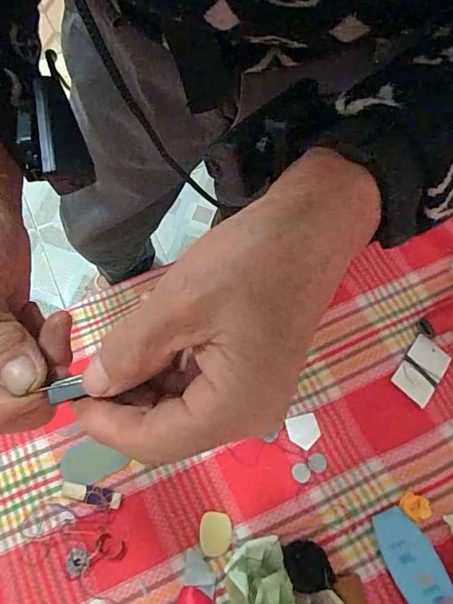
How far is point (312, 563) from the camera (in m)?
0.399
